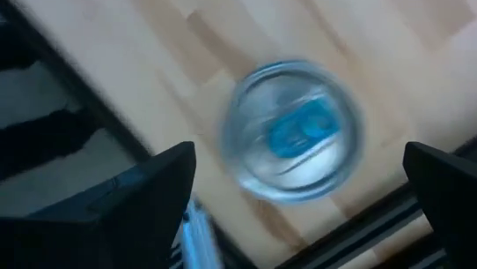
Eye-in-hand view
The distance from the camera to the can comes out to ten inches.
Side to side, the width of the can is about five inches.
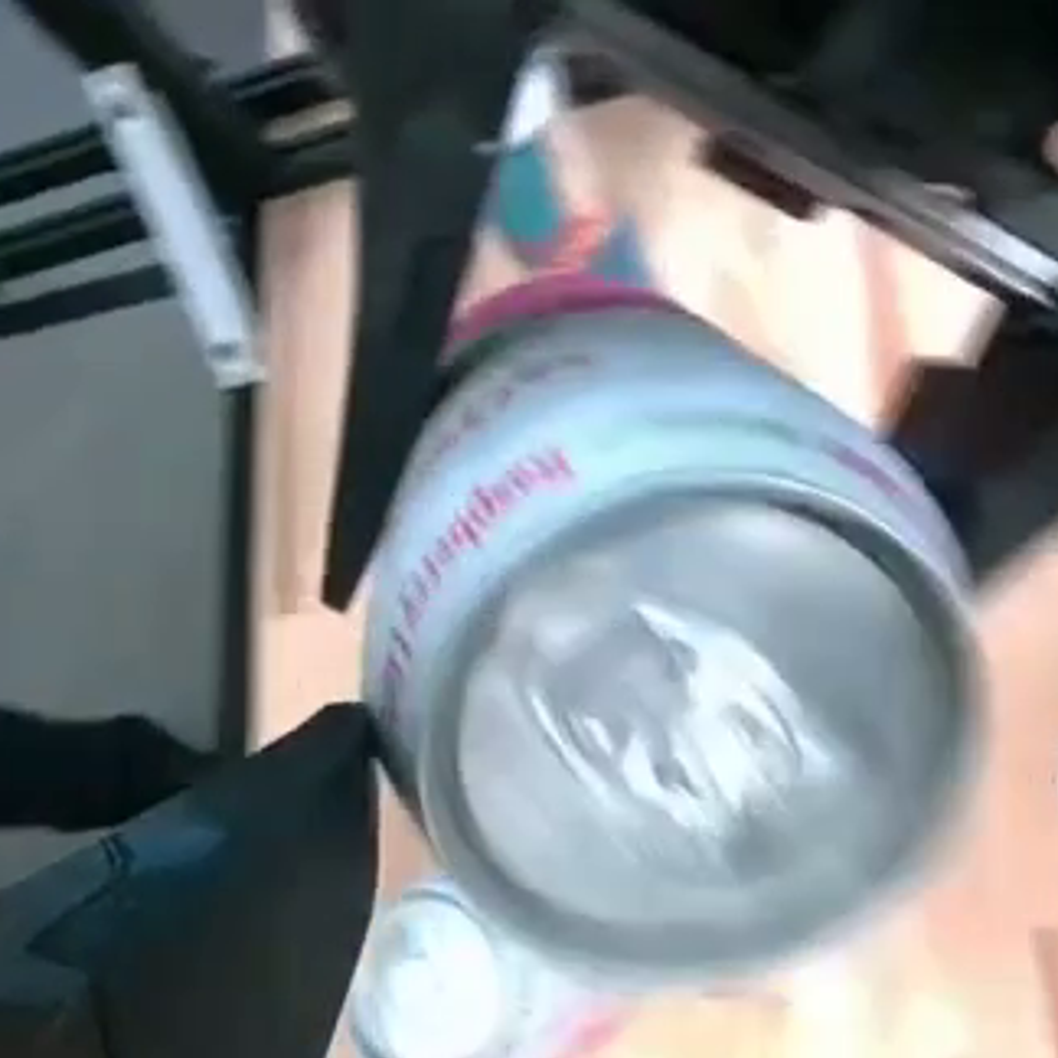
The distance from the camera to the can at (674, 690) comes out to four inches.
